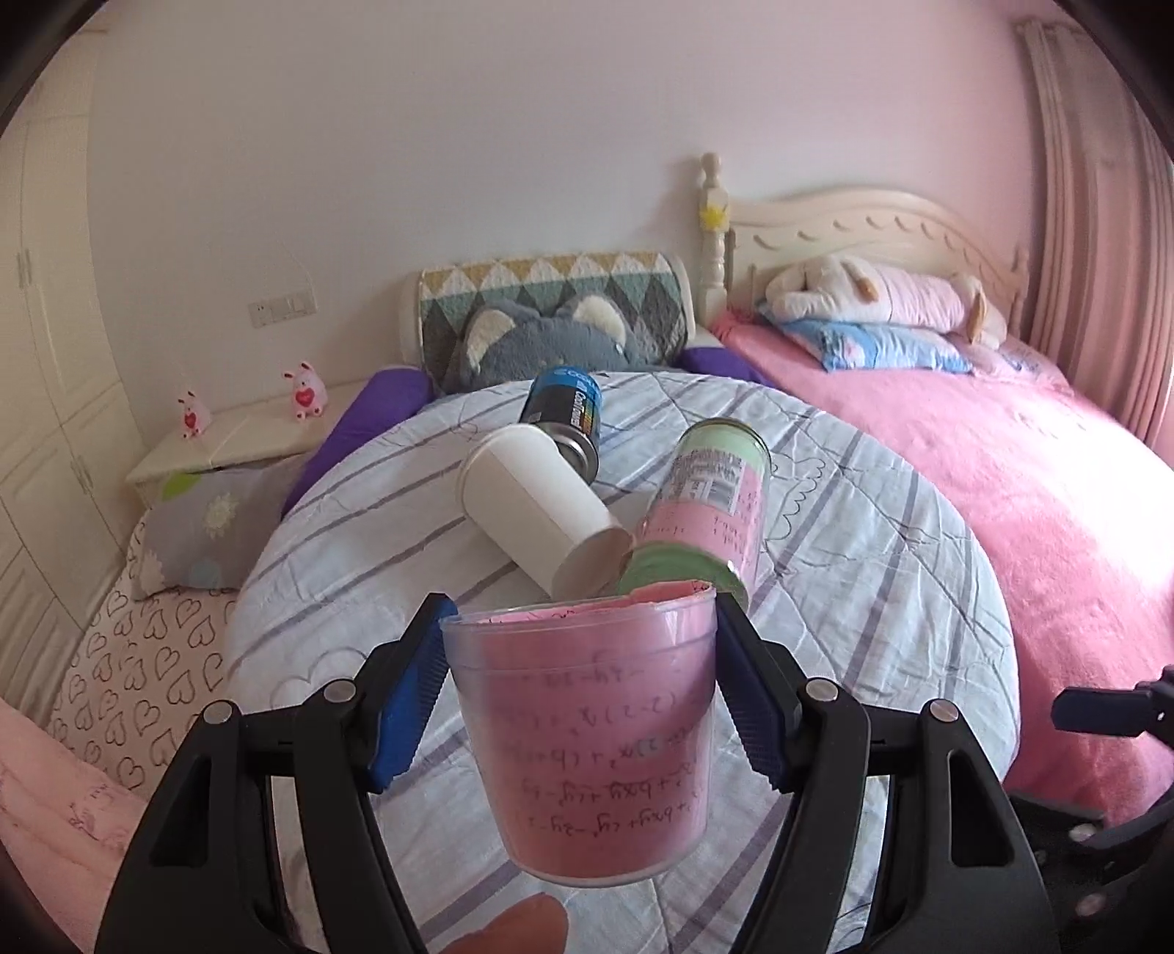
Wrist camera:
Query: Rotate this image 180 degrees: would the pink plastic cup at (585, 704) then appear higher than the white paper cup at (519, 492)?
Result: yes
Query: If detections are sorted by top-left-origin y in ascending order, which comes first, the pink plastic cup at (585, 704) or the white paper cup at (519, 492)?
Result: the white paper cup
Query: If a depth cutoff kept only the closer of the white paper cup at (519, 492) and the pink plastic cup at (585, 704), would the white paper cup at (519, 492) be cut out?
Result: yes
